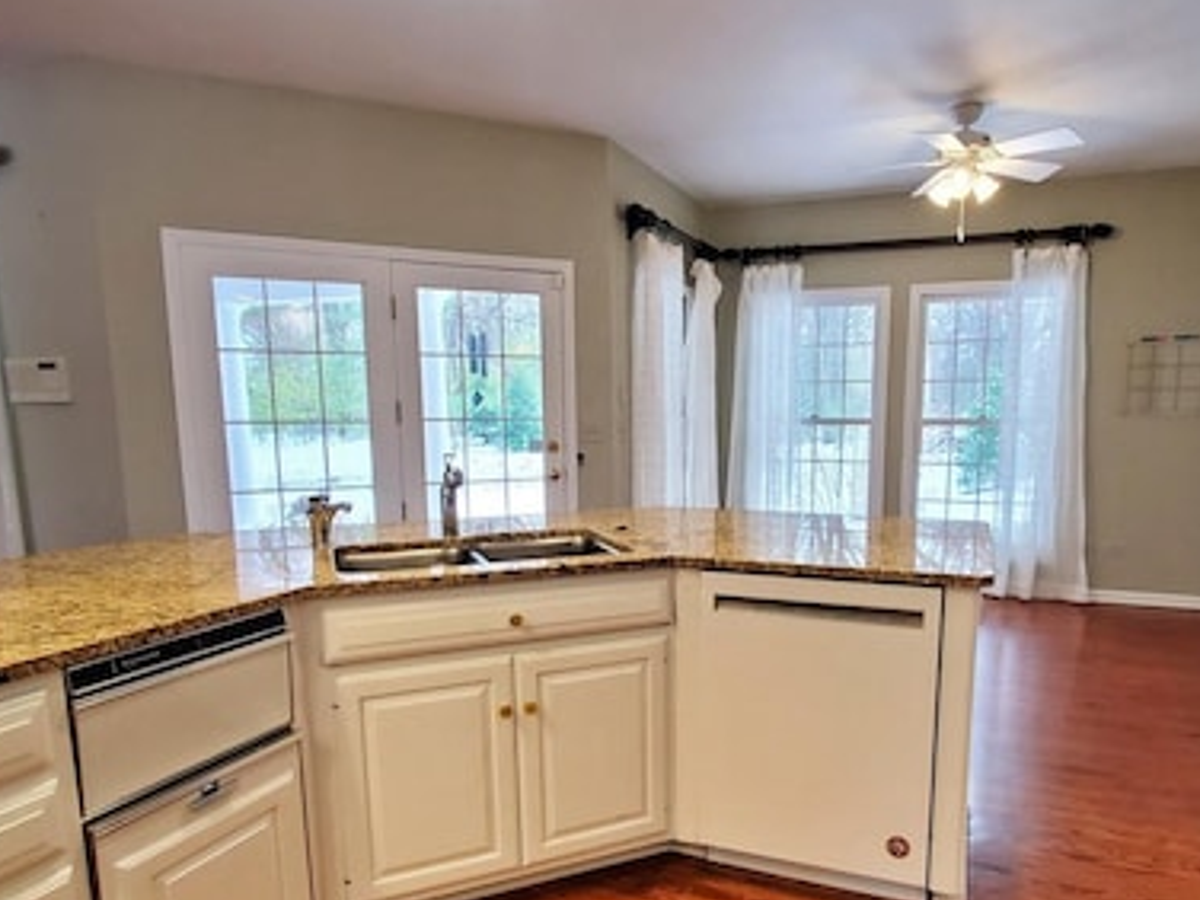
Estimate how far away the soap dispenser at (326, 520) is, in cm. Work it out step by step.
Edges: (327, 493), (327, 549)
Real size: about 14.9 cm
Size in the image = 549 - 493 = 56 px
Focal length: about 790 px
Depth = focal length * real size / size in the image = 790 * 14.9 / 56 = 210.2 cm
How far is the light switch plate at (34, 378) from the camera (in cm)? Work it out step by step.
Edges: (6, 382), (70, 382)
Real size: about 25.9 cm
Size in the image = 70 - 6 = 64 px
Depth = focal length * real size / size in the image = 790 * 25.9 / 64 = 319.7 cm
